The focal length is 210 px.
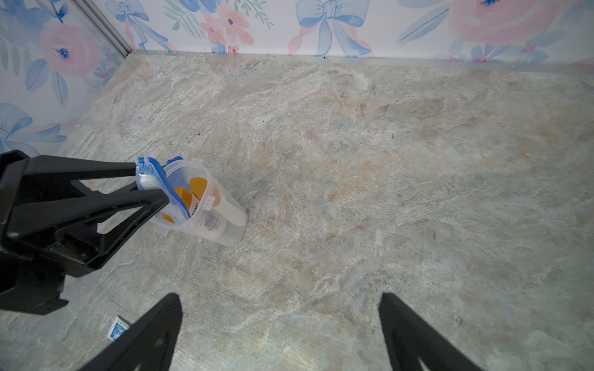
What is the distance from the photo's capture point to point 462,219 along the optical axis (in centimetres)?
29.7

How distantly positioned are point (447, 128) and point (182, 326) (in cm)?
52.3

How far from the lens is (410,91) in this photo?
0.401 metres

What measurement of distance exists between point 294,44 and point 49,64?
2.170 feet

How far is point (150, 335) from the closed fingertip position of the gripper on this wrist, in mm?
52

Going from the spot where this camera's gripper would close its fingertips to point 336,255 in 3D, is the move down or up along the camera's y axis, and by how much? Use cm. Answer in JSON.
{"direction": "down", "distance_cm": 4.7}

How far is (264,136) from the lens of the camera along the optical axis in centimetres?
42.6

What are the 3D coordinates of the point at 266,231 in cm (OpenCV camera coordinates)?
(-3.0, 7.1, 34.6)

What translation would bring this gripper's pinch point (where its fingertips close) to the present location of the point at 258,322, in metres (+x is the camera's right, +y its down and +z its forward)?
(-0.036, 0.131, 0.201)

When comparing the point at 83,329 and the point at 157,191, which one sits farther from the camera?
the point at 83,329

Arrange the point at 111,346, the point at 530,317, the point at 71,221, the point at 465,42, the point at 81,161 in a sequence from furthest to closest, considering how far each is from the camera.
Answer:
the point at 465,42 → the point at 530,317 → the point at 81,161 → the point at 71,221 → the point at 111,346

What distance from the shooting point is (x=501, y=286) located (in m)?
0.260

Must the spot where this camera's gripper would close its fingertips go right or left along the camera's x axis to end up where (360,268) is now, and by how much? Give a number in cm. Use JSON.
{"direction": "right", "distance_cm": 10.9}

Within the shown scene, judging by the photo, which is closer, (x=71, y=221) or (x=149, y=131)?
(x=71, y=221)

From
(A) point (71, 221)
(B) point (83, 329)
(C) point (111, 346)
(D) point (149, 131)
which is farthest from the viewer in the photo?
(D) point (149, 131)

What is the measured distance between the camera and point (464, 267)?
0.901 ft

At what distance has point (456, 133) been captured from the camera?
0.349m

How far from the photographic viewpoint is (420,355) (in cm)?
6.8

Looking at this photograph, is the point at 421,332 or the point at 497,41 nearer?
the point at 421,332

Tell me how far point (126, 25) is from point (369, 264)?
875 millimetres

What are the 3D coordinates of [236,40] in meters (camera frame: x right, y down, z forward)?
(-0.122, -0.351, 0.540)

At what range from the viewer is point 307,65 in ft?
1.570

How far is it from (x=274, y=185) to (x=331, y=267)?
0.160 metres

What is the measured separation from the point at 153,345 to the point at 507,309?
1.221 ft

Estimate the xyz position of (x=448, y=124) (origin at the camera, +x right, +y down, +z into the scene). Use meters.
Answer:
(0.284, -0.099, 0.358)

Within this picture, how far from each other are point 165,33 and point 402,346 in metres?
0.800

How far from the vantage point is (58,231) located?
0.134 meters
